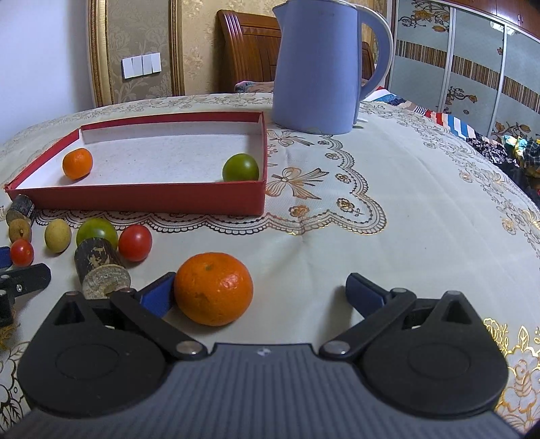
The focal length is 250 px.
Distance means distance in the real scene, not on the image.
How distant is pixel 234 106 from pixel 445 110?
10.948 feet

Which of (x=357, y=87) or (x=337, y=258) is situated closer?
(x=337, y=258)

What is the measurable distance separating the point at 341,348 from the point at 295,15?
0.421 m

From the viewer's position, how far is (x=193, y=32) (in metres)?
0.940

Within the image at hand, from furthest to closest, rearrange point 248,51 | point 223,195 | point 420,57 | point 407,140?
point 420,57 > point 248,51 > point 407,140 > point 223,195

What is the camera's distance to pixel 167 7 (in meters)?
0.755

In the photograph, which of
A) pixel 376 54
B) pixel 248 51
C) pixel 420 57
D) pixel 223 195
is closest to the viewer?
pixel 223 195

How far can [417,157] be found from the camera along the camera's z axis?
340 mm

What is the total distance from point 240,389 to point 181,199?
0.173 m

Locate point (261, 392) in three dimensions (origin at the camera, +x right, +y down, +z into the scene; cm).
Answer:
(0.0, 3.7, 4.2)

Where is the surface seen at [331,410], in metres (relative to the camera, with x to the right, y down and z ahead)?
(0.013, 0.038, 0.037)

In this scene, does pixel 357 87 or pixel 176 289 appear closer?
pixel 176 289

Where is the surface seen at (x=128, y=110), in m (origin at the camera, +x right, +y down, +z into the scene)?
(-0.334, -0.259, 0.527)

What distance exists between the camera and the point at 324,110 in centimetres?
36.9

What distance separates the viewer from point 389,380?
1.61 inches

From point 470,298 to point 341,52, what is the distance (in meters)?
0.365

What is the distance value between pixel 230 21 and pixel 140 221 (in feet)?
4.072

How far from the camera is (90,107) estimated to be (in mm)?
829

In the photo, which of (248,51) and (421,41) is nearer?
(248,51)

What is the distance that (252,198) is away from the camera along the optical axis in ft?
0.655

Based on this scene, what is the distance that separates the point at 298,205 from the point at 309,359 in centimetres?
17.8

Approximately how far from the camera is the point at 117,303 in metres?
0.074

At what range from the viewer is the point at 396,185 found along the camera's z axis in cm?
26.4
